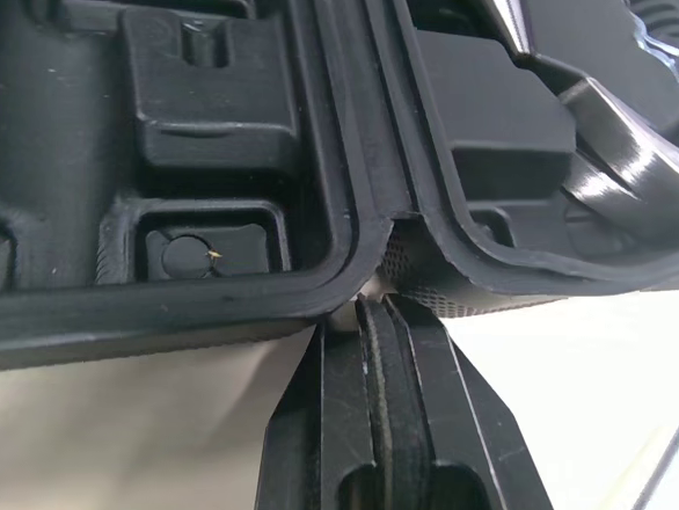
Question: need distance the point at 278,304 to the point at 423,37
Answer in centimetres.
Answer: roughly 7.3 centimetres

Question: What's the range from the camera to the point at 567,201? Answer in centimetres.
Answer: It's 11.8 centimetres away.

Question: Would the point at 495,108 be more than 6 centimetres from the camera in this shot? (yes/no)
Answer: yes

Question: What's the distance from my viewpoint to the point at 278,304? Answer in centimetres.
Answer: 6.8 centimetres or so.

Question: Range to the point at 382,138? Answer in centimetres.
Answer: The point at 382,138 sits about 8.7 centimetres away.

